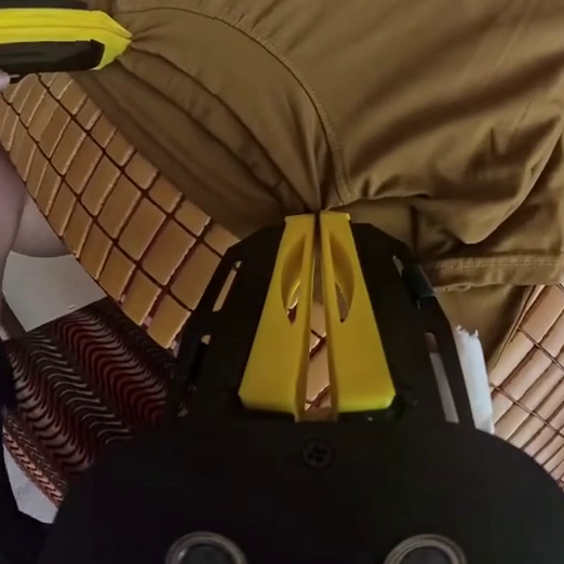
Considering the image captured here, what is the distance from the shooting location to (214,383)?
6.9 cm

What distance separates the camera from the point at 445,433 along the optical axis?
0.050 meters

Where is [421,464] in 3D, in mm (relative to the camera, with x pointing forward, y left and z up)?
(47, -23, -34)

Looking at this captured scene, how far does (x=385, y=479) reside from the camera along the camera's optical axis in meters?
0.046

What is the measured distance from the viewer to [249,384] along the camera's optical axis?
6.8 cm

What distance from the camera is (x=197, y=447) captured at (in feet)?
0.178

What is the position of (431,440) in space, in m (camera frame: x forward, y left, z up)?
(0.050, -0.026, -0.031)

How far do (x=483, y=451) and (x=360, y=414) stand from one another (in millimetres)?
27

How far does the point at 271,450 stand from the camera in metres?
0.053

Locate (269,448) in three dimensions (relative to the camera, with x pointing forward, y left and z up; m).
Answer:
(0.053, 0.003, -0.031)

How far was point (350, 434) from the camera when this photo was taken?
0.174 feet

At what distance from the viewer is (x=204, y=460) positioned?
0.172 ft

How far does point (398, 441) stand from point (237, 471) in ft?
0.096

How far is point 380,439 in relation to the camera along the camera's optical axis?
0.169 ft
